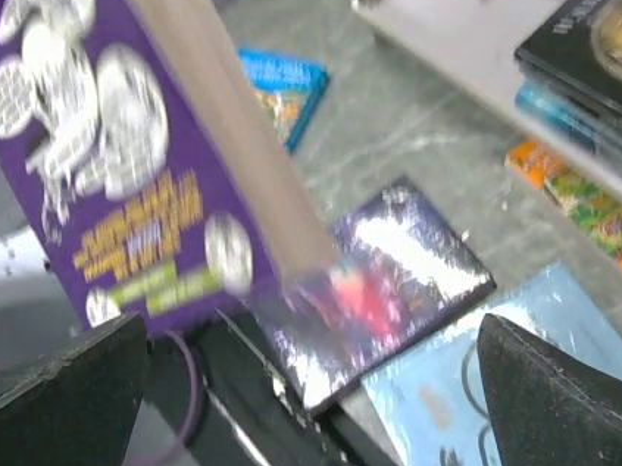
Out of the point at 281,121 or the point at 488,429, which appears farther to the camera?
the point at 281,121

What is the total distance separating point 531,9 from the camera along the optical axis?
0.574 meters

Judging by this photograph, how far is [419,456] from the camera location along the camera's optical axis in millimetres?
497

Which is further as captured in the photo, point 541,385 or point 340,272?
point 340,272

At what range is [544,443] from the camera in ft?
0.333

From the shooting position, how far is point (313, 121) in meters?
0.709

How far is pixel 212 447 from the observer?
1.917 ft

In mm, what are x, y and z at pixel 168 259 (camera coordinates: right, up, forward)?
(-54, -10, 221)

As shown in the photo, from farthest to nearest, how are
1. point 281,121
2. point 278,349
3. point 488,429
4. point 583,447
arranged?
point 281,121 → point 278,349 → point 488,429 → point 583,447

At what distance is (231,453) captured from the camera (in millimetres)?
574

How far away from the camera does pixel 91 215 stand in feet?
0.792

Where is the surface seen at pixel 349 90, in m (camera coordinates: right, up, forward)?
(0.046, 0.172, 0.705)

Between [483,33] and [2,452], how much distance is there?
59.4 centimetres

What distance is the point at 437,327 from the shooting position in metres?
0.539

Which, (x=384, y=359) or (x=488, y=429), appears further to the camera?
(x=384, y=359)

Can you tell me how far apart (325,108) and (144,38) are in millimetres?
532

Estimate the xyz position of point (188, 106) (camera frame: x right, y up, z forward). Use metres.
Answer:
(-0.039, 0.040, 0.189)

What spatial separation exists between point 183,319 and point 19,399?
13.9 centimetres

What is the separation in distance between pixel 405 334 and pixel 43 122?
0.386 meters

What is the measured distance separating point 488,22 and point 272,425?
462 mm

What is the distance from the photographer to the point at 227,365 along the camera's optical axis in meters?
0.618

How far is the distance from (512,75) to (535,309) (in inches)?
8.80

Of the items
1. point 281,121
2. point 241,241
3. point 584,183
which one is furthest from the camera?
point 281,121
